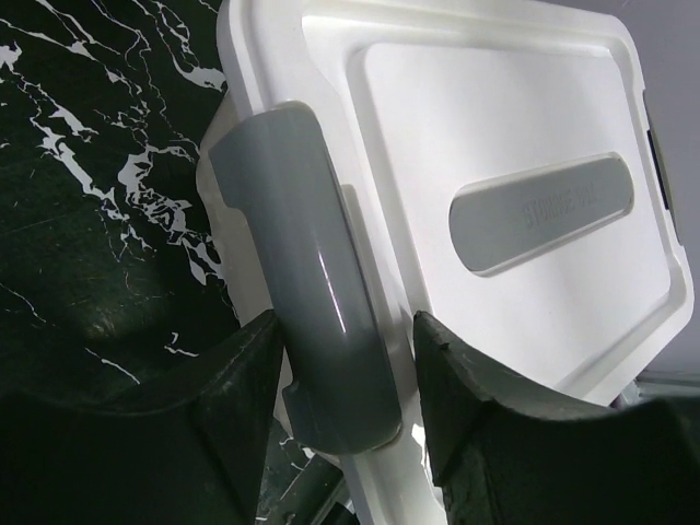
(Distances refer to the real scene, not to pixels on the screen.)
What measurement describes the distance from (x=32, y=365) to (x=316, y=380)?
16.6cm

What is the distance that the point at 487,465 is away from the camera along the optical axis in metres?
0.072

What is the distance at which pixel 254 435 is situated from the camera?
0.365 ft

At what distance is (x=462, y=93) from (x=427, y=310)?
9.3cm

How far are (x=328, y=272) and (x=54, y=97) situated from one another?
0.203m

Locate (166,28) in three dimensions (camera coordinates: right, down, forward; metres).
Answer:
(-0.115, -0.148, 0.264)

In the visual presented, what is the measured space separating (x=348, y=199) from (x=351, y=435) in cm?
7.4

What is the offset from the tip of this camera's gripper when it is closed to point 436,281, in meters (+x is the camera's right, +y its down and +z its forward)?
(0.034, -0.014, 0.010)

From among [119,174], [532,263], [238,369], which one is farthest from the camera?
[119,174]

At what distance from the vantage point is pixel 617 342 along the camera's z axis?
234mm

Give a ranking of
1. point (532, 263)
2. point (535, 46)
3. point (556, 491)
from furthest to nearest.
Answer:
point (535, 46)
point (532, 263)
point (556, 491)

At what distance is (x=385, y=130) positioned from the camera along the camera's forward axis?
15.4 centimetres

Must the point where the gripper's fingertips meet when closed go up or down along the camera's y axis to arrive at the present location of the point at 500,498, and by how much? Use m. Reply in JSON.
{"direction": "down", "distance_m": 0.018}

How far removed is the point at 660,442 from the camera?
3.7cm

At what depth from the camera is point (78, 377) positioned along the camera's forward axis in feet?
0.709

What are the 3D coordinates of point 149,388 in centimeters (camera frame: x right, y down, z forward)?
(-3.8, 2.3, 8.0)

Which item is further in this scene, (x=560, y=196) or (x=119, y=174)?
(x=119, y=174)

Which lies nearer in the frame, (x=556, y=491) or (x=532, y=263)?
(x=556, y=491)

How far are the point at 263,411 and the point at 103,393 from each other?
147mm

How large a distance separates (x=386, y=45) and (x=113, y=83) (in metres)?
0.173

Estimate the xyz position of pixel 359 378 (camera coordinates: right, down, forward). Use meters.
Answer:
(0.002, 0.034, 0.129)

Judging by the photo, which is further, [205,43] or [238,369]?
[205,43]

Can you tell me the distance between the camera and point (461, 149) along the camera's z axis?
17.4 centimetres

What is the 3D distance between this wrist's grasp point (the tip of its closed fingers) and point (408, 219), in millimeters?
43

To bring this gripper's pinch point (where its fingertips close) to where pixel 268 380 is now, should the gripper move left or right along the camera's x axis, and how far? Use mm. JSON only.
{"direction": "left", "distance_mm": 23}

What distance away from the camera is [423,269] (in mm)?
156

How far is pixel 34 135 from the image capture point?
21.8cm
